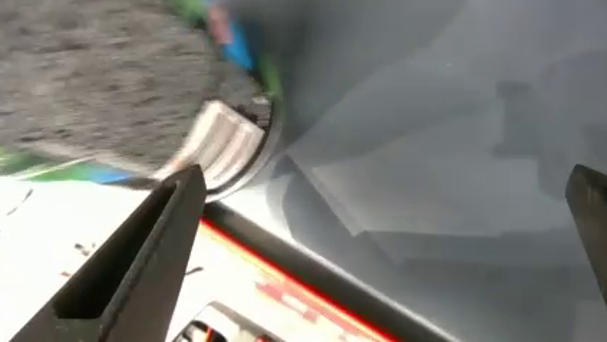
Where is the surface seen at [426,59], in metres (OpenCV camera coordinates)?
(0.041, -0.036, 0.154)

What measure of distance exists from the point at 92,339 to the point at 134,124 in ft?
0.192

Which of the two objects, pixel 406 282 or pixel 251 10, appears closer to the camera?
pixel 406 282

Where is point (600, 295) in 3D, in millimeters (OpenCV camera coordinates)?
(89, 37, 131)

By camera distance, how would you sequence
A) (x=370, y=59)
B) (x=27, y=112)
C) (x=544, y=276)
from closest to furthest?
(x=27, y=112) → (x=544, y=276) → (x=370, y=59)

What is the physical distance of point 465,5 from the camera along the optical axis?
0.504 ft

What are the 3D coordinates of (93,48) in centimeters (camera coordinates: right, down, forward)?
(-4.1, -2.4, 9.8)

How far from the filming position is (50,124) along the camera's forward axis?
3.94 inches

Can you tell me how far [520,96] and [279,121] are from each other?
0.267 ft

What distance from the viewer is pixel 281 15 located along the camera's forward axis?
17.5 centimetres

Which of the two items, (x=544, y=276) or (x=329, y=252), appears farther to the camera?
(x=329, y=252)

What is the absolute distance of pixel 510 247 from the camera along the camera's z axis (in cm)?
13.8

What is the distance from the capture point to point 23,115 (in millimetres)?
95

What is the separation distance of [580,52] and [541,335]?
90 mm

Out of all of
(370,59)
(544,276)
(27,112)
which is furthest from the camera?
(370,59)

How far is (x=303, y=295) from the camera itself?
0.162 meters

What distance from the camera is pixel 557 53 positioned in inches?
5.72

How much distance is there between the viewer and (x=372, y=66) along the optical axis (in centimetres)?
15.8

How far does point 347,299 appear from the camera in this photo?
157 mm

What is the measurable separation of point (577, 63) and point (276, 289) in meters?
0.127

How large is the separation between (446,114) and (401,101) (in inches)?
0.61

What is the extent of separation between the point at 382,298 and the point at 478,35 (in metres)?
0.092
